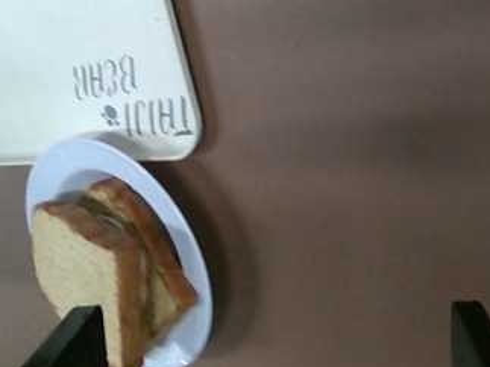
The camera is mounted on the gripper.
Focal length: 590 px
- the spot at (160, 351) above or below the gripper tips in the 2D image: Below
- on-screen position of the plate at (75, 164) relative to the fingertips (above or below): Above
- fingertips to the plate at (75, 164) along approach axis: 13 in
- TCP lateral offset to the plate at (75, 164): Left by 8 in
